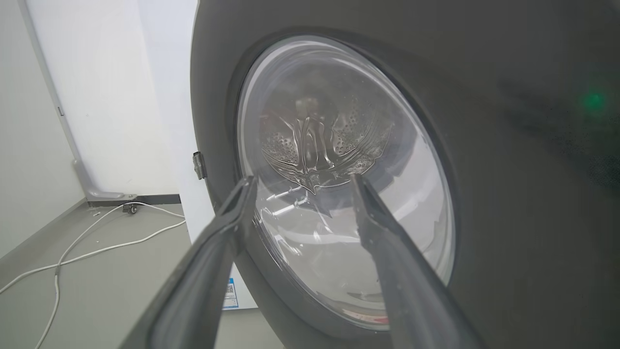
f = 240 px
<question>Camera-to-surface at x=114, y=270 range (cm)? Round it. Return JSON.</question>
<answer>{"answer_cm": 78}</answer>
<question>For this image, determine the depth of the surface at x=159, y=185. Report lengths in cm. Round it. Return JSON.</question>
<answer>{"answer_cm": 111}</answer>
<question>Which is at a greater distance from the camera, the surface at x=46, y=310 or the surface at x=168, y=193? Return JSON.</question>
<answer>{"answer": "surface at x=168, y=193"}</answer>
